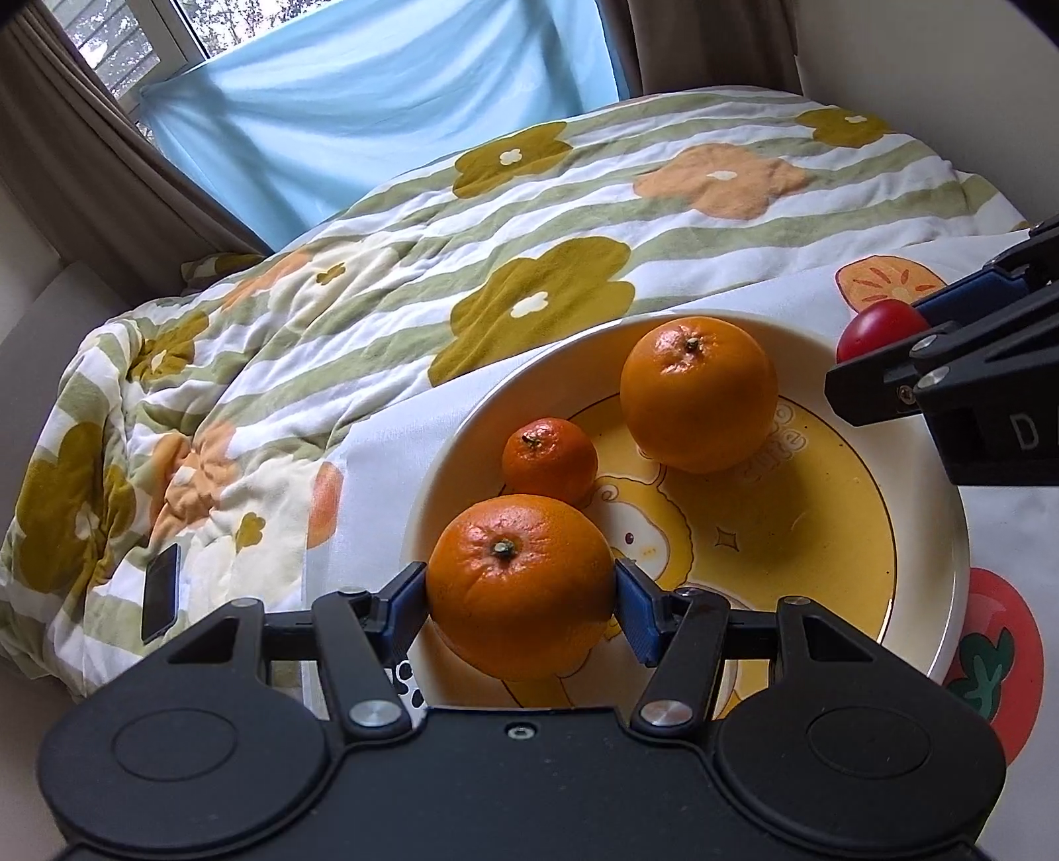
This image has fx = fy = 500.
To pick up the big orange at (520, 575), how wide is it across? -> 5.1cm wide.
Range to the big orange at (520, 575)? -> 12.2cm or so.
